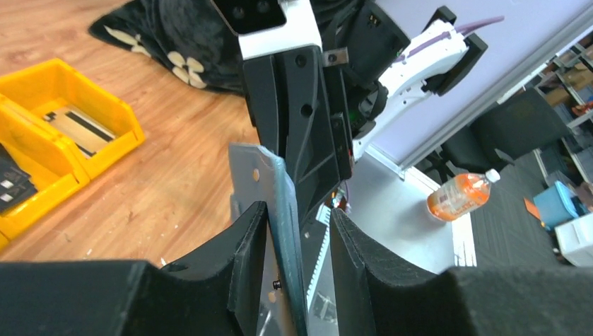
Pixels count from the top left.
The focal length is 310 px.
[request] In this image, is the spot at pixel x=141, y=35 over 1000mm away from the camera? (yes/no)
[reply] No
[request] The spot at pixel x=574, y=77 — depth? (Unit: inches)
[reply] 185.0in.
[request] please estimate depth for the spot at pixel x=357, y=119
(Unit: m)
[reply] The camera is 0.334m from the spot at pixel x=357, y=119.
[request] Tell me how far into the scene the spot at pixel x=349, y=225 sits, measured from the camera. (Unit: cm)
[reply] It's roughly 11.5cm from the lens.
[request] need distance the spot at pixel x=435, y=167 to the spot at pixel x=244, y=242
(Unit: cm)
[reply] My estimate is 274.6cm.
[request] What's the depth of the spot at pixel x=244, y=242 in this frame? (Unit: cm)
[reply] That's 9.6cm.
